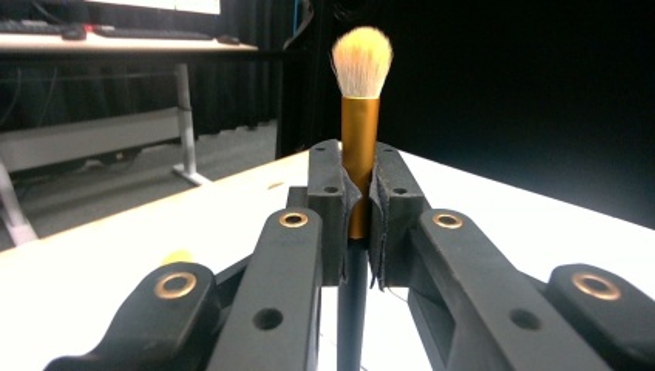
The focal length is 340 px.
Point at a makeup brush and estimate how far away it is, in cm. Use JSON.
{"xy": [362, 54], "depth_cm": 9.1}
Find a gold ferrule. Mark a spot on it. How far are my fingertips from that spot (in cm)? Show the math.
Where the fingertips would meet: pixel (342, 171), depth ≈ 10.8 cm
Gold ferrule: pixel (360, 108), depth ≈ 9.6 cm
Forward = object depth − fingertip depth = 9.6 − 10.8 = -1.2 cm
Right of the fingertips ≈ 0.5 cm
Down from the fingertips ≈ -1.7 cm
Straight-line distance = √(forward² + right² + down²) = √((-1.2)² + 0.5² + (-1.7)²) = 2.1 cm
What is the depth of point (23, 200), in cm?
151.2
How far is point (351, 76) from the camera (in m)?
0.094
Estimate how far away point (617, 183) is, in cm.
86.6
